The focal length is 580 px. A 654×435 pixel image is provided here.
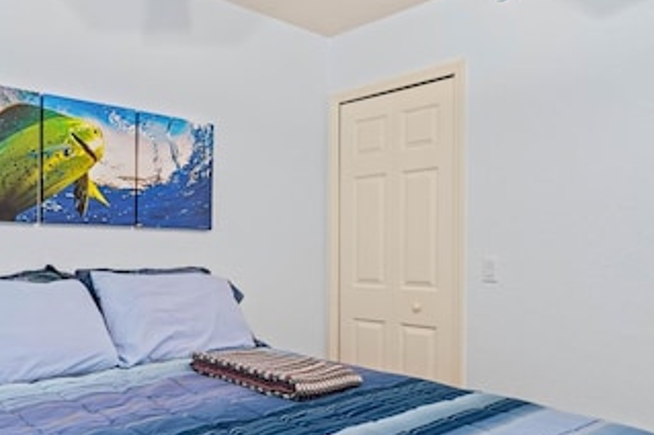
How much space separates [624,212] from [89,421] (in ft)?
7.25

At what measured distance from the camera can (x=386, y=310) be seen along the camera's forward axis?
10.7ft

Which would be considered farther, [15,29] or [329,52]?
[329,52]

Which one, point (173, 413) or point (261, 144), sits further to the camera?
point (261, 144)

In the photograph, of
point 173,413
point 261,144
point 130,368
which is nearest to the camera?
point 173,413

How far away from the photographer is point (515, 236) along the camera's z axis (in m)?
2.82

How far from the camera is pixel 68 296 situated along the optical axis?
79.7 inches

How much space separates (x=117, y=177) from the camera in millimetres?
2583

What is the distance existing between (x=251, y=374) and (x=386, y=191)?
1748 millimetres

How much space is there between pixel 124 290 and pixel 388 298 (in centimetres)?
156

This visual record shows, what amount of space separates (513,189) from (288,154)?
1.26 m

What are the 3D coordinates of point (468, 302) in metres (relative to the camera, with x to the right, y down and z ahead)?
(0.68, 0.43, 2.94)

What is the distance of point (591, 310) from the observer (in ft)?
8.47

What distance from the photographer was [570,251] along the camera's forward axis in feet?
8.72

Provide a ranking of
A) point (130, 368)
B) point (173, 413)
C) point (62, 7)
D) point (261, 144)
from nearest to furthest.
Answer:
point (173, 413), point (130, 368), point (62, 7), point (261, 144)

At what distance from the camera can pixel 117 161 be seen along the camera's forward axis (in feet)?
8.49

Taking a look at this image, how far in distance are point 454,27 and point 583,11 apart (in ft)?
1.99

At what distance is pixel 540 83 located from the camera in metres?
2.80

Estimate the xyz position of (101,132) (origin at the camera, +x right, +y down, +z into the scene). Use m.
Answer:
(-1.02, -0.38, 2.53)

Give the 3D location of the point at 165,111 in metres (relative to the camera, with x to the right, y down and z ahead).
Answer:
(-0.80, -0.51, 2.80)

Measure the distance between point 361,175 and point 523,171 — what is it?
0.95 metres

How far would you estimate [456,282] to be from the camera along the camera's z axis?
298 cm

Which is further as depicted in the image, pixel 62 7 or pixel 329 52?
pixel 329 52
